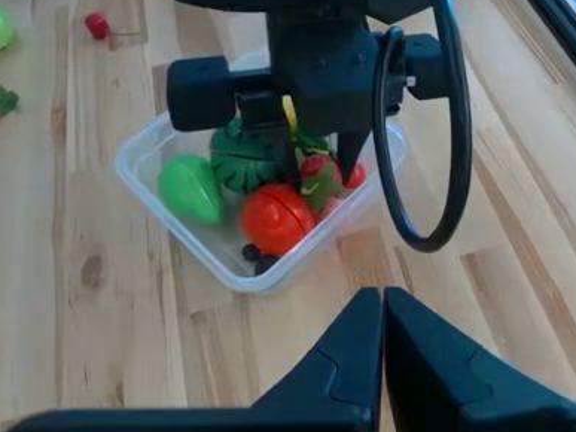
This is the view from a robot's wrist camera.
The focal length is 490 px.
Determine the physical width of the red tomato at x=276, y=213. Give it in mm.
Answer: 50 mm.
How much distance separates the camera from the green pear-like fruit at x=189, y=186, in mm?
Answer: 376 mm.
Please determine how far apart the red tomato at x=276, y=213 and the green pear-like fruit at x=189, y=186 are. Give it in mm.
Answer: 77 mm.
